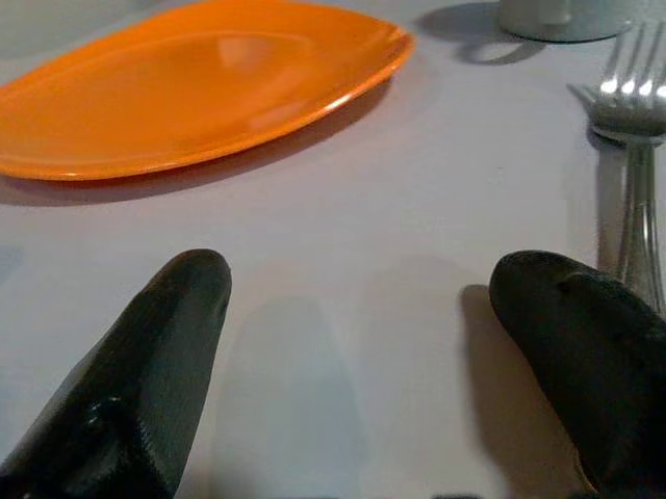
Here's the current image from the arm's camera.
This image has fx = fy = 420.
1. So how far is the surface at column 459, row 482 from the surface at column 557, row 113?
147 mm
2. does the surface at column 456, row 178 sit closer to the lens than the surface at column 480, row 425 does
no
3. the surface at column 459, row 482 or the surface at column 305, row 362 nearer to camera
the surface at column 459, row 482
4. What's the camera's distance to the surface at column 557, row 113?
167 mm
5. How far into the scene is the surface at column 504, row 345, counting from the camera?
99 mm
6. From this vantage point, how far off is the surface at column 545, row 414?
86 mm
